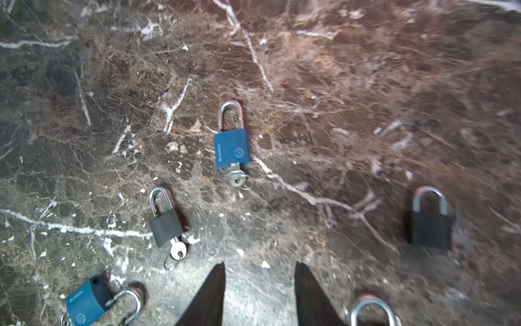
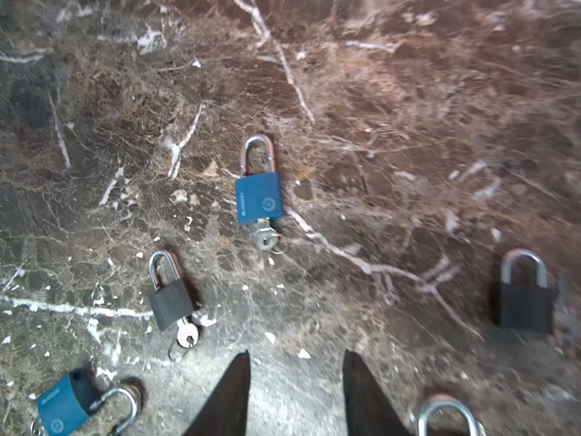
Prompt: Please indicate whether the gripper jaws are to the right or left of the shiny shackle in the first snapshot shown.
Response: Right

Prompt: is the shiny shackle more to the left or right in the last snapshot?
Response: Left

